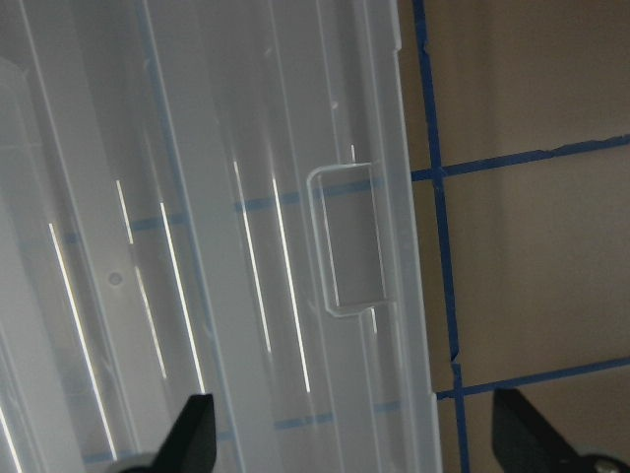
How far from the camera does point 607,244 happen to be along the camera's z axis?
46.9cm

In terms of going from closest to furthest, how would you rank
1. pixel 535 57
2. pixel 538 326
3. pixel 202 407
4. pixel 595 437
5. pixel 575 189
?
pixel 202 407 < pixel 535 57 < pixel 575 189 < pixel 538 326 < pixel 595 437

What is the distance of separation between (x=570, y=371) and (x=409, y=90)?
34.9cm

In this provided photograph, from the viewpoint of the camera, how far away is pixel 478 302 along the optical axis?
0.475 meters

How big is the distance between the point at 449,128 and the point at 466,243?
11.5 cm

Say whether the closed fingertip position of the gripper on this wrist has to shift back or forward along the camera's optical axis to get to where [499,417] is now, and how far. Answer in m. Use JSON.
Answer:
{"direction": "back", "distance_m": 0.020}

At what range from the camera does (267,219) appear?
43.9cm

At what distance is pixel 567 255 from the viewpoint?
0.469 metres

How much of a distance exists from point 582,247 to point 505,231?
3.32 inches

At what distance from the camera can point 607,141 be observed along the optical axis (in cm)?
44.5

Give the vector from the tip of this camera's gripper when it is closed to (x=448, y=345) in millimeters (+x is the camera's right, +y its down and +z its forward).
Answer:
(127, 57, 324)

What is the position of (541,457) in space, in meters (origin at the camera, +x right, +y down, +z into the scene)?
(0.056, 0.055, 0.113)

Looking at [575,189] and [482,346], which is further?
[482,346]

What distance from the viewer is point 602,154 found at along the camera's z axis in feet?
1.467

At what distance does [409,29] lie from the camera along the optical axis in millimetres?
413

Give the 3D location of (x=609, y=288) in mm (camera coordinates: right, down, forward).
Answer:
(308, 54, 479)

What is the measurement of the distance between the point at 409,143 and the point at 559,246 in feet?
0.624

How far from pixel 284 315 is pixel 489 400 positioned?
0.811 ft

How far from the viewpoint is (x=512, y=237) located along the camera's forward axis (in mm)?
461

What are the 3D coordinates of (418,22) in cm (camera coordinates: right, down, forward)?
(9.1, -19.3, 41.1)

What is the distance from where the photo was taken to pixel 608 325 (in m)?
0.489

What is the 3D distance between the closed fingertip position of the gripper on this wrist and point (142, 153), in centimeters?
33.9

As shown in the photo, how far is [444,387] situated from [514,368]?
3.08 inches

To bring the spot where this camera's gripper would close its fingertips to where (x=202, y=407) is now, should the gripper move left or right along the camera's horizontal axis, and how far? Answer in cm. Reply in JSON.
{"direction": "left", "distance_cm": 4.5}

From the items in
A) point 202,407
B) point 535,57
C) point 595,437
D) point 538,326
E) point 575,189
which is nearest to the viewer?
point 202,407

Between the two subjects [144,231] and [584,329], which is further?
[584,329]
